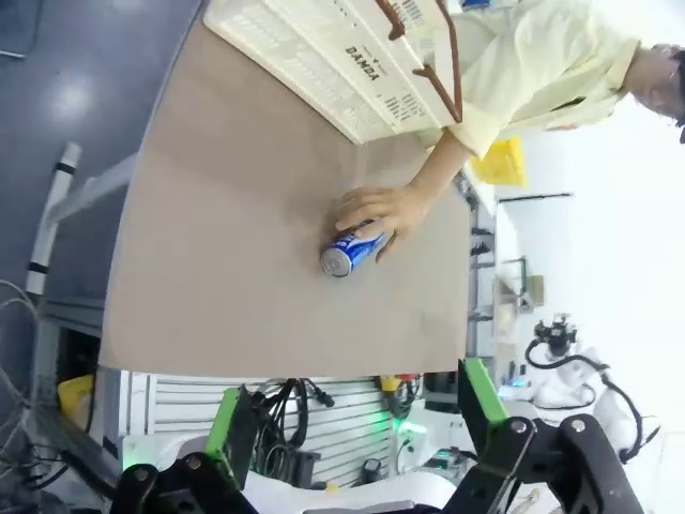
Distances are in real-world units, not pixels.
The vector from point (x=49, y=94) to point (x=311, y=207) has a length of 92.3 cm.
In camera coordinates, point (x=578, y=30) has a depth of 57.8 cm.
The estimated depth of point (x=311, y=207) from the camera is 57.0 cm.
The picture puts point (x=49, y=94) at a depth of 82.6 cm.
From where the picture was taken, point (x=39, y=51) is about 76.9 cm away.
